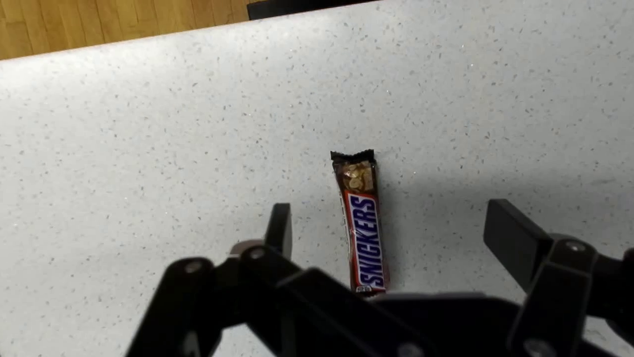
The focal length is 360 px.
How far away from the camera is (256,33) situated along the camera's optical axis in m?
0.276

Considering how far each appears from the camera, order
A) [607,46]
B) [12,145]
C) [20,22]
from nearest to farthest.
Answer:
[607,46]
[12,145]
[20,22]

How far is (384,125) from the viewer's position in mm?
284

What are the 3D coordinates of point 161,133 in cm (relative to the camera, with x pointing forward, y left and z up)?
(29.1, 12.8, 3.3)

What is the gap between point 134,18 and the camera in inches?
43.43

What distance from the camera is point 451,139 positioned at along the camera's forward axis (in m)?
0.284

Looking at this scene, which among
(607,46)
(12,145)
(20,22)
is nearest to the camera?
(607,46)

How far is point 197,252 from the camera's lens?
0.308m

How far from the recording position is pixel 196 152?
0.962 feet

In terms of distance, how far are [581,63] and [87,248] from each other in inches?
16.68

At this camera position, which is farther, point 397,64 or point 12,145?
point 12,145

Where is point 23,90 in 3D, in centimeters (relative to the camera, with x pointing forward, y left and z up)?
(28.9, 23.7, 6.7)

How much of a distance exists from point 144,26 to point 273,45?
3.386 ft

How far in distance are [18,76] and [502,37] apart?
0.377 metres

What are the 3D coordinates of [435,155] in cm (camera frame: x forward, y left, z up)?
(28.7, -9.1, 1.5)

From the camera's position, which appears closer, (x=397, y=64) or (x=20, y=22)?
(x=397, y=64)

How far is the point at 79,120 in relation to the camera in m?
0.292

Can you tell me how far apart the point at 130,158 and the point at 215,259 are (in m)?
0.109

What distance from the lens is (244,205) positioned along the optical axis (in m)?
0.299

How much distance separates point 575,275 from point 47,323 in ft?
1.318

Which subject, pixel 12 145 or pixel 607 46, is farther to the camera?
pixel 12 145

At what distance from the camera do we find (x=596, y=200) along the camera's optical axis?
289 mm

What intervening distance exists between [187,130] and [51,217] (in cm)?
14.2
